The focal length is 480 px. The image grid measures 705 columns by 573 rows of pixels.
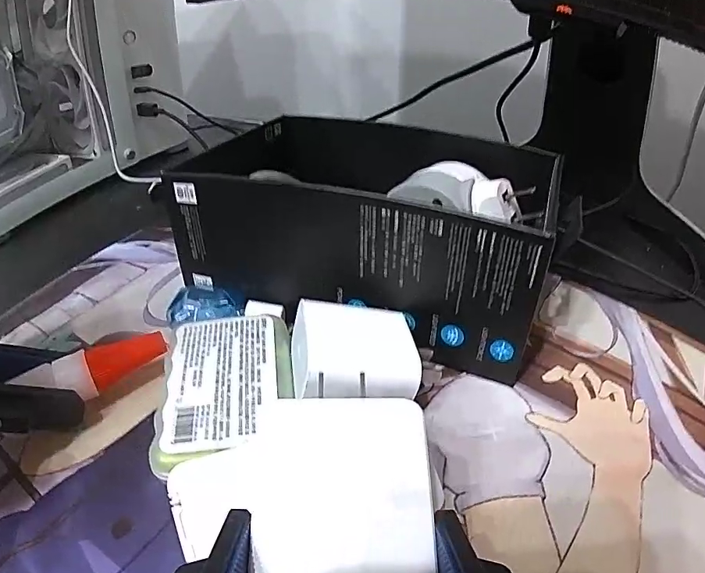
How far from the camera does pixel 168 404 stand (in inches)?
6.41

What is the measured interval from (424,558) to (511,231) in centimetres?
11.2

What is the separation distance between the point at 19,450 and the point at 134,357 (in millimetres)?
69

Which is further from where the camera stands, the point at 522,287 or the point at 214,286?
the point at 214,286

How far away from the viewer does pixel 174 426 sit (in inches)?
6.07

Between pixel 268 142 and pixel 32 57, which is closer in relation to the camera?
pixel 268 142

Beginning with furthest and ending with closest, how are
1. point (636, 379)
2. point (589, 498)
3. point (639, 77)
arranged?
point (639, 77)
point (636, 379)
point (589, 498)

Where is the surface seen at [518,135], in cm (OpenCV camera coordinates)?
(21.0, -20.5, 57.8)

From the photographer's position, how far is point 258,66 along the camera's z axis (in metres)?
0.77

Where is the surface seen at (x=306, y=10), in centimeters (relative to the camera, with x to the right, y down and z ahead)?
(-6.7, -44.4, 66.5)

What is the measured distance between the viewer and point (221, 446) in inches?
5.77

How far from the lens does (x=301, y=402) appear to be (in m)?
0.13

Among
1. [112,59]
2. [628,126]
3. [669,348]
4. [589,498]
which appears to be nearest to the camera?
[589,498]

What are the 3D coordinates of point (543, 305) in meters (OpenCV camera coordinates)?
(0.104, 0.007, 0.249)

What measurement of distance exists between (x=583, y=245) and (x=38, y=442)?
1.136 feet

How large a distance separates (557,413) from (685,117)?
443 millimetres

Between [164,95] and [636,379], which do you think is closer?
[636,379]

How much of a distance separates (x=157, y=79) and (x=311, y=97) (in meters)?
0.34

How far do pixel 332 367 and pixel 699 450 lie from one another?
0.549ft

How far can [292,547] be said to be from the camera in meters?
0.10

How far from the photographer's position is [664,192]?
0.43m

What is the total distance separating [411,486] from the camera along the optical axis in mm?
107

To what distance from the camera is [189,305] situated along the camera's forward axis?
0.22 meters
